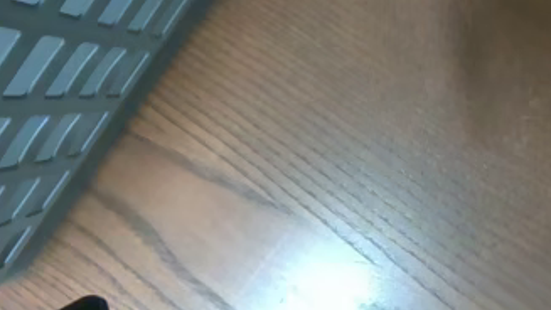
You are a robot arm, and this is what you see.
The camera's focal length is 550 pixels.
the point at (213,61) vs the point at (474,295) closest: the point at (474,295)
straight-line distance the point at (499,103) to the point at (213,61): 161 mm
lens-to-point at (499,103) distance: 270 mm
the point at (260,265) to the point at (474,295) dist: 119 mm
